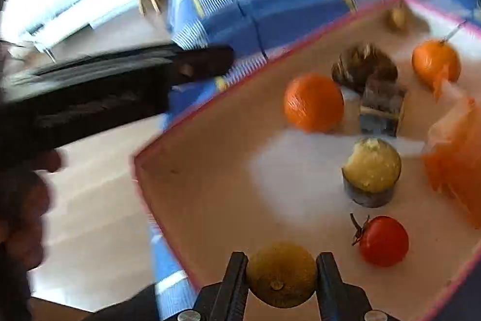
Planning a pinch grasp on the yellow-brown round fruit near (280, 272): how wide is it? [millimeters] 26 mm
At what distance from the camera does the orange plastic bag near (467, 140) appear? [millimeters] 131 mm
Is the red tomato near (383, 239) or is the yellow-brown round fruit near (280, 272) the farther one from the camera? The red tomato
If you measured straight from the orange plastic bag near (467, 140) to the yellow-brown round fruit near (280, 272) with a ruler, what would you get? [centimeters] 11.2 cm
